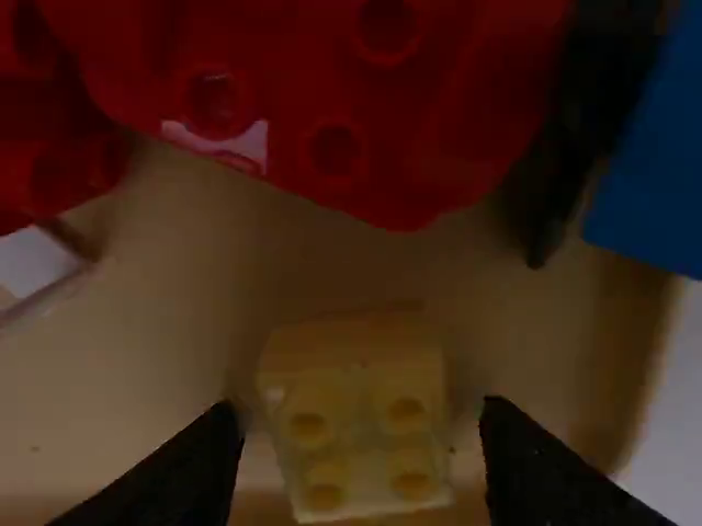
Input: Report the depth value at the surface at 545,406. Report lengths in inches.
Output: 4.1
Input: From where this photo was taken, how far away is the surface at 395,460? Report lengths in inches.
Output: 3.3
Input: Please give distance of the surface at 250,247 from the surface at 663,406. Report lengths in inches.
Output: 4.4
